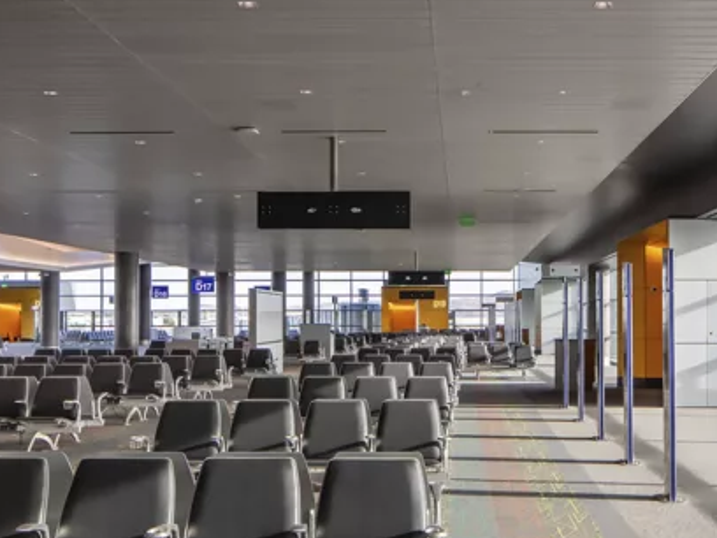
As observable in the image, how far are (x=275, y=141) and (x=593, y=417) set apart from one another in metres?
6.59

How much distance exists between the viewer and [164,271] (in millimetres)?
51473

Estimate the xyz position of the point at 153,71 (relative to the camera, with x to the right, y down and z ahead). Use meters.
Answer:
(-1.54, -1.50, 7.25)

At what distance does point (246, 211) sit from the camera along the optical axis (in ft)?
54.6

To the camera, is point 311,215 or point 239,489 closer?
point 239,489

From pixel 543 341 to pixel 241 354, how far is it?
732 inches

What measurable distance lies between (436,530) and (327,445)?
8.03ft

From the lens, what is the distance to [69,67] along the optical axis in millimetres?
7219

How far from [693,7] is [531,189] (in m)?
7.90

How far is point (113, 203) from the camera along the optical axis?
1570cm

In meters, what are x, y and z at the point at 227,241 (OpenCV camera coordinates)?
(-3.17, -0.66, 22.97)

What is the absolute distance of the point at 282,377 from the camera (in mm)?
8420

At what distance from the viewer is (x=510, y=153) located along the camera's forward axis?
10494 mm

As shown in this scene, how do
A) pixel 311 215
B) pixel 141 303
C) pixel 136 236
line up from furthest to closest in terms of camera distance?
pixel 141 303
pixel 136 236
pixel 311 215

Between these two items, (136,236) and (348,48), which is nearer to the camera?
(348,48)

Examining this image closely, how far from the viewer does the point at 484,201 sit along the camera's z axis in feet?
48.6

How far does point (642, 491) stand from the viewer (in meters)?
7.54

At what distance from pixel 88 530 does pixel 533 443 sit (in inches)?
288

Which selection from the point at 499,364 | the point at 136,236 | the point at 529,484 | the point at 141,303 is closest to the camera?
the point at 529,484

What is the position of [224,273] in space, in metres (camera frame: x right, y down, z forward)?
(-5.15, 0.19, 36.29)

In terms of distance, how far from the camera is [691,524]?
6288mm

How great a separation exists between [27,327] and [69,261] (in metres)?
8.29

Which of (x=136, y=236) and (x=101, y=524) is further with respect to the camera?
(x=136, y=236)
